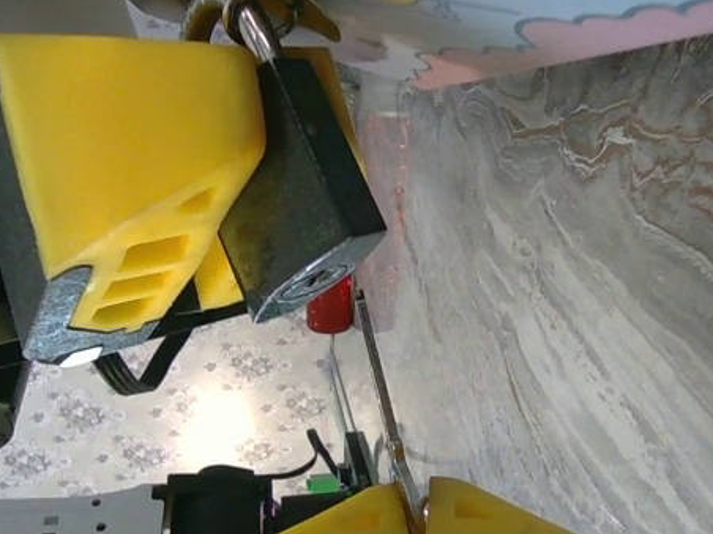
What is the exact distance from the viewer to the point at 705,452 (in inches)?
3.89

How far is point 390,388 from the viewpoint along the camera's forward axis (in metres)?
0.379

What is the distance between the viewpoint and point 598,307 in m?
0.135

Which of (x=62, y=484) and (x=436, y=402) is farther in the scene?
(x=62, y=484)

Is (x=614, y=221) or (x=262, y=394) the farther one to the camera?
(x=262, y=394)

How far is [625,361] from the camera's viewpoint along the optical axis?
0.124 meters

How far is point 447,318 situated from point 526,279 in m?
0.083

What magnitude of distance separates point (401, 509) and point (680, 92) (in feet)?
0.282

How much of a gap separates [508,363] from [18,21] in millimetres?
151

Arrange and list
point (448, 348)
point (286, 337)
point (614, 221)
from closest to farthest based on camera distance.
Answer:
1. point (614, 221)
2. point (448, 348)
3. point (286, 337)

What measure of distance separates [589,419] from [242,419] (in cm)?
64.4

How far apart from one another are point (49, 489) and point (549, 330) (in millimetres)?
730

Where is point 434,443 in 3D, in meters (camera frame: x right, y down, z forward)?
(0.036, 0.081, 0.277)

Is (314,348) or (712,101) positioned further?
(314,348)

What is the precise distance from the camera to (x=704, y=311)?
3.92 inches

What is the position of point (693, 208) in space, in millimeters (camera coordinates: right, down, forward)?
(58, -10, 102)

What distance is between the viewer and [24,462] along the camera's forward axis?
2.328 ft

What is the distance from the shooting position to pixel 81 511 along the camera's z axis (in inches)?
16.48

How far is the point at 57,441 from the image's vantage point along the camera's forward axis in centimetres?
70.9

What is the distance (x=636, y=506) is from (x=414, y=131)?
22.5 centimetres

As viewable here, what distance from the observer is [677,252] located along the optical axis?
0.107 m

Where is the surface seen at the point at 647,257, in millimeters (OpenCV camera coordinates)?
(57, -2, 116)

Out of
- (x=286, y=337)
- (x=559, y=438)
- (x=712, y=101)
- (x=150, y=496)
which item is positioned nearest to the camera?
(x=712, y=101)
